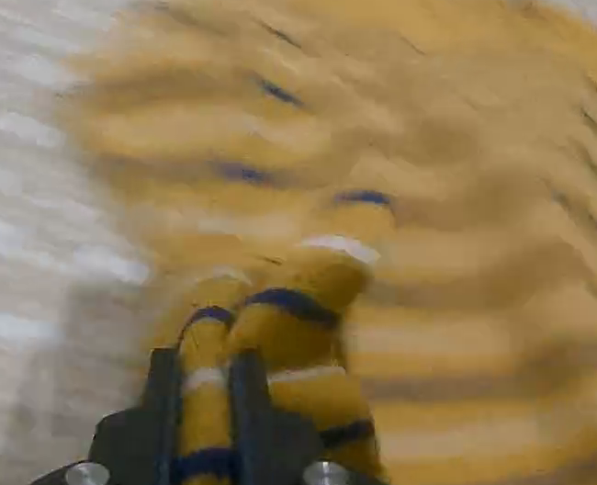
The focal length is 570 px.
Tell me which of the surface at (381, 84) and the surface at (545, 334) is more distant from the lens. -> the surface at (381, 84)
So how far away from us is the surface at (124, 325) in this picture? Measure in inches. -> 7.2 inches
In three-dimensional space, how far apart are the surface at (545, 334) and the surface at (459, 244)? Measure in inches. -> 2.2 inches
Give me the range from the camera to the surface at (429, 246). Measure in inches. -> 9.3 inches
The surface at (226, 397) and the surface at (459, 244): which of them is farther from the lens? -> the surface at (459, 244)
Estimate depth: the surface at (101, 282). Measure in inches. -> 7.5 inches
distance from the surface at (226, 397) to the surface at (124, 325)? Measure in inches. -> 3.6 inches
